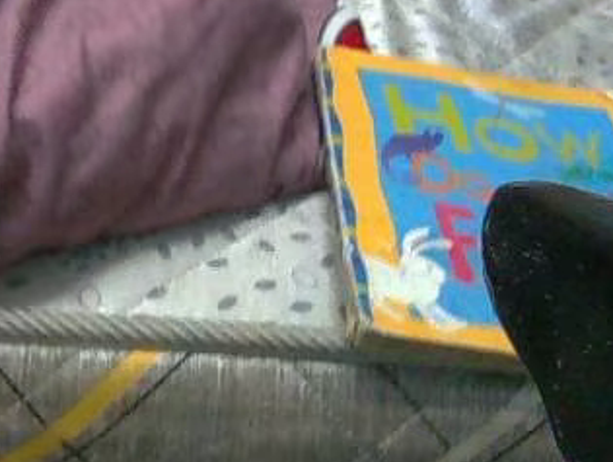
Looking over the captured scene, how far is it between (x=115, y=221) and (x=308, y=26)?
17.7 centimetres

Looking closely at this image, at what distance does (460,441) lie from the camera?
0.307 m

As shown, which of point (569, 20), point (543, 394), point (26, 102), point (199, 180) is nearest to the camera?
point (543, 394)

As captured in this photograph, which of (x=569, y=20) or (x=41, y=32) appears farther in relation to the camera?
(x=569, y=20)

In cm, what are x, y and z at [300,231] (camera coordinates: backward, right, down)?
(-33.4, -0.4, 0.0)

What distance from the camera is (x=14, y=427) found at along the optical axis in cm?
27.6

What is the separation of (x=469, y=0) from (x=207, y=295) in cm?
30.4

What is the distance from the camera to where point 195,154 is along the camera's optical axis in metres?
0.303

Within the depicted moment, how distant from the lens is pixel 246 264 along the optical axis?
315 millimetres

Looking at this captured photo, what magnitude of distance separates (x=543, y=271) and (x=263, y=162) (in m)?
0.242

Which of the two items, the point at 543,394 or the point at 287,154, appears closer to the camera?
the point at 543,394

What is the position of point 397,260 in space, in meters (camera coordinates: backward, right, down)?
(-0.308, 0.033, 0.010)

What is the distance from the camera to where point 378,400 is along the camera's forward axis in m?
0.299

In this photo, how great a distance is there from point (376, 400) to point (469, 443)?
3.8cm

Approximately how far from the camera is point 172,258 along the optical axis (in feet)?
1.014

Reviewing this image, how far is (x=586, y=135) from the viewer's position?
410 millimetres

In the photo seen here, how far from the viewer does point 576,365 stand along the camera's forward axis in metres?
0.088
